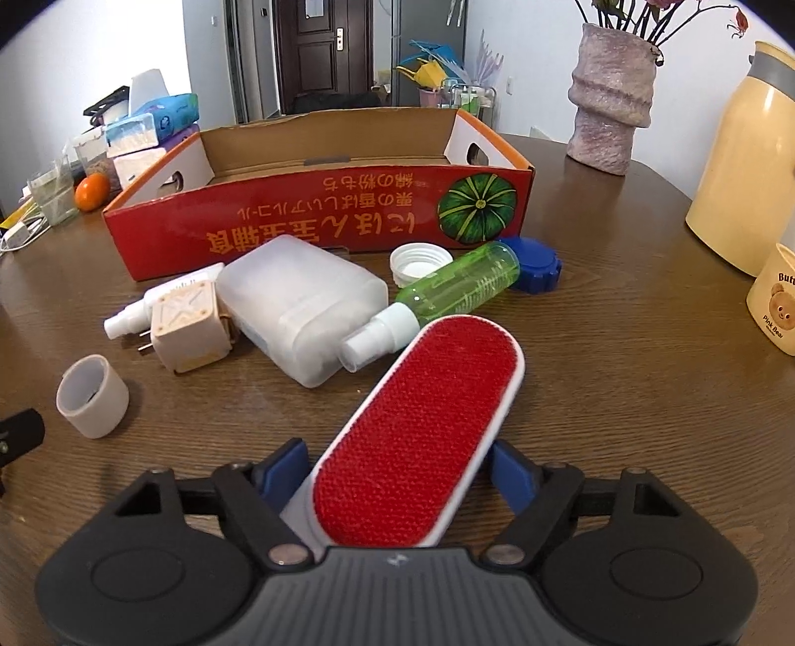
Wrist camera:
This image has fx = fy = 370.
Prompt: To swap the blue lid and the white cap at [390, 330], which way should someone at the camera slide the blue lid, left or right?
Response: Left

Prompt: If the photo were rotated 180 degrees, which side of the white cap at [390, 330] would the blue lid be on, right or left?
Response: Left

